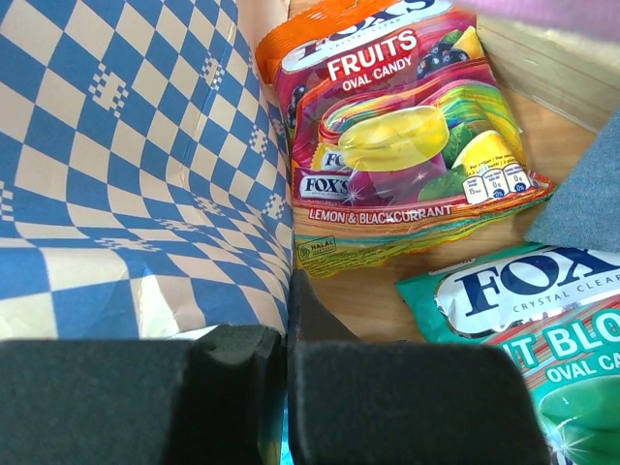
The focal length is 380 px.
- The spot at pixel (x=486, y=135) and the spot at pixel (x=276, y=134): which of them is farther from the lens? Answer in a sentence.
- Of the spot at pixel (x=486, y=135) and the spot at pixel (x=276, y=134), the more distant from the viewpoint is the spot at pixel (x=276, y=134).
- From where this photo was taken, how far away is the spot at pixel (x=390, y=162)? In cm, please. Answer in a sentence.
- The spot at pixel (x=390, y=162) sits 17.9 cm from the camera.
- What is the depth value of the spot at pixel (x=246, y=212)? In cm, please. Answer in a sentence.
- The distance from the camera to the spot at pixel (x=246, y=212) is 17.8 cm.
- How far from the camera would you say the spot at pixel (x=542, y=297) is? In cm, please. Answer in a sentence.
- The photo places the spot at pixel (x=542, y=297) at a depth of 14.4 cm.
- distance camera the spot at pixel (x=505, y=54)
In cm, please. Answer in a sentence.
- The distance from the camera to the spot at pixel (x=505, y=54) is 17.5 cm.
